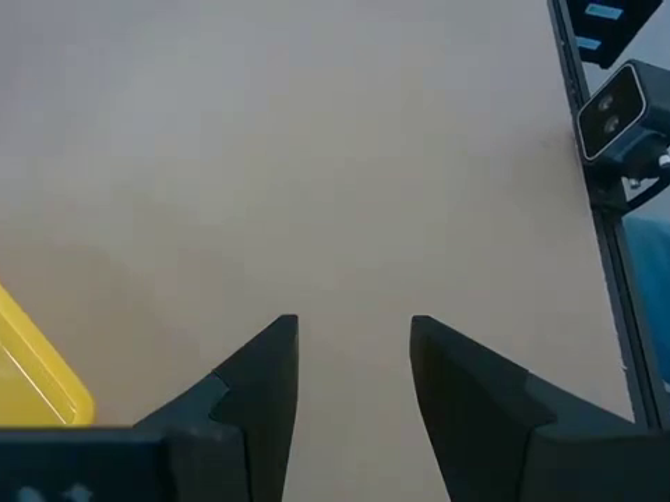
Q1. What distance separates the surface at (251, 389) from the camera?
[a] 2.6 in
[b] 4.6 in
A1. [a]

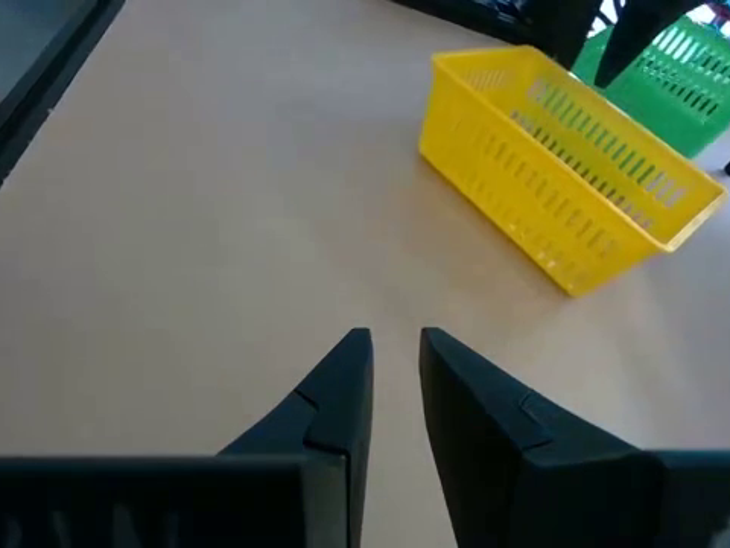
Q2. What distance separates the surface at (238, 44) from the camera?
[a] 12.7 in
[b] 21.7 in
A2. [a]

